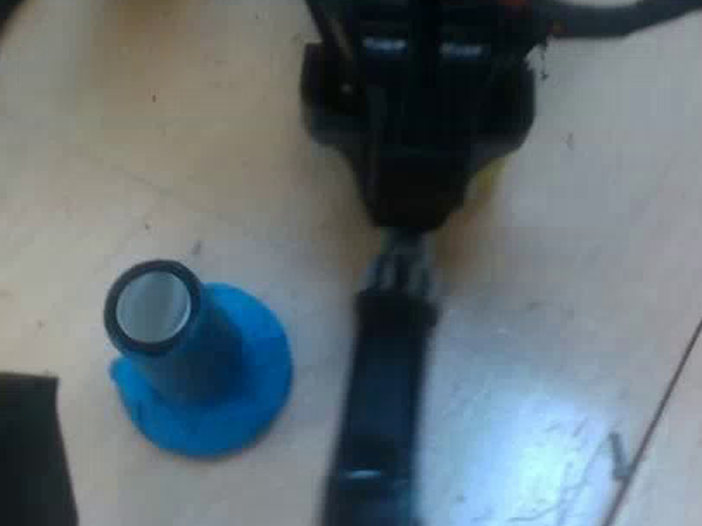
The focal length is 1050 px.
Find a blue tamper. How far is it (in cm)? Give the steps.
Position in the image: (201, 374)
Endpoints: (156, 443), (224, 284)
Size in pixels = √((224 - 156)² + (443 - 284)²) = 173 px
True size ≈ 4.9 cm
Depth = focal length × true size / size in pixels = 1050 × 4.9 / 173 = 29.7 cm
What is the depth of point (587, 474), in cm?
30.3
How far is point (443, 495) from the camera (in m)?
0.302
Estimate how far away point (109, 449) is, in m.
0.310
